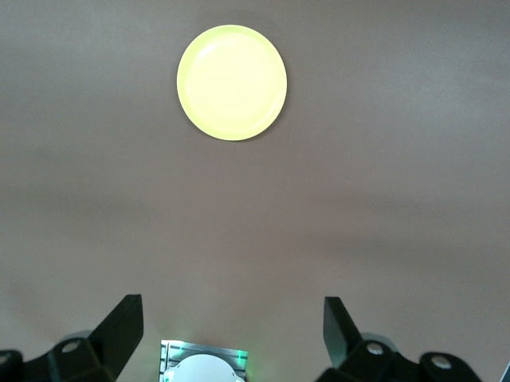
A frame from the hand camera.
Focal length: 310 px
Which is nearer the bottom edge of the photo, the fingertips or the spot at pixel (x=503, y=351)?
The spot at pixel (x=503, y=351) is nearer the bottom of the photo than the fingertips.
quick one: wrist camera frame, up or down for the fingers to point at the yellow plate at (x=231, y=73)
The gripper should go up.
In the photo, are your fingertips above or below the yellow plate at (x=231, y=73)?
The fingertips appear below the yellow plate at (x=231, y=73) in the photo.
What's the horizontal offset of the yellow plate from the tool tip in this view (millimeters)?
29 millimetres left or so.
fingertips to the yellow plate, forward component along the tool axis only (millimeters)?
390 millimetres.
